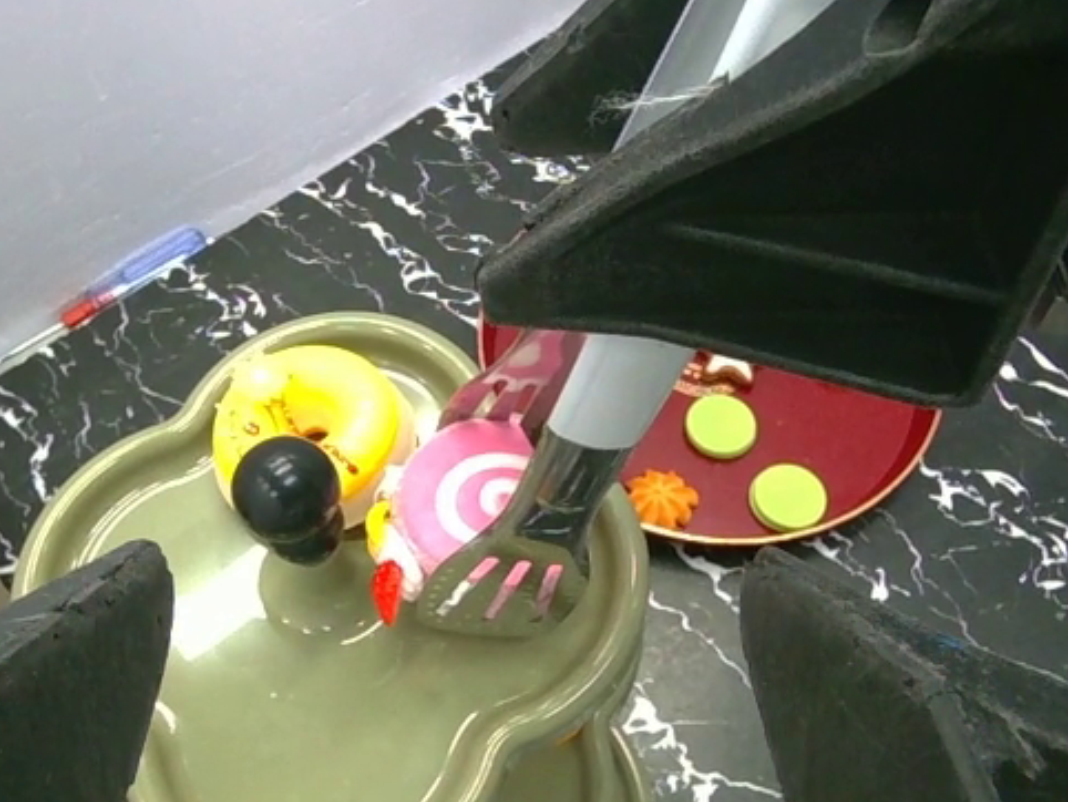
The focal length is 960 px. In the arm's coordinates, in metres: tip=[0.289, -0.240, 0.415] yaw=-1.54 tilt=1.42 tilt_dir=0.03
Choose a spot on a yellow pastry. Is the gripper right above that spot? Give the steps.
Yellow pastry: at (309, 410)
Going straight down, the gripper lands at: (466, 771)
Offset right in the image ≈ -0.052 m
Offset up in the image ≈ 0.112 m
Image right, in the arm's axes = (cos(yaw), sin(yaw)) = (cos(-1.54), sin(-1.54)) = (0.031, -1.000)
Image up, in the arm's axes = (-sin(yaw), cos(yaw)) = (1.000, 0.031)
Move = offset right × image right + offset up × image up = -0.052 × (0.031, -1.000) + 0.112 × (1.000, 0.031) = (0.110, 0.055) m
New position = tip + move = (0.289, -0.240) + (0.110, 0.055) = (0.399, -0.185) m
Distance to move = √(0.110² + 0.055²) = 0.123 m
Lined up (within 0.02 m)? 0.123 ≥ 0.02, so no
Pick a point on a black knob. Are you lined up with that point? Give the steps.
Black knob: at (286, 495)
Going straight down, the gripper lands at: (466, 771)
Offset right in the image ≈ -0.046 m
Offset up in the image ≈ 0.057 m
Image right, in the arm's axes = (cos(yaw), sin(yaw)) = (cos(-1.54), sin(-1.54)) = (0.031, -1.000)
Image up, in the arm's axes = (-sin(yaw), cos(yaw)) = (1.000, 0.031)
Move = offset right × image right + offset up × image up = -0.046 × (0.031, -1.000) + 0.057 × (1.000, 0.031) = (0.056, 0.048) m
New position = tip + move = (0.289, -0.240) + (0.056, 0.048) = (0.345, -0.192) m
Distance to move = √(0.056² + 0.048²) = 0.074 m
Lined up (within 0.02 m)? 0.074 ≥ 0.02, so no
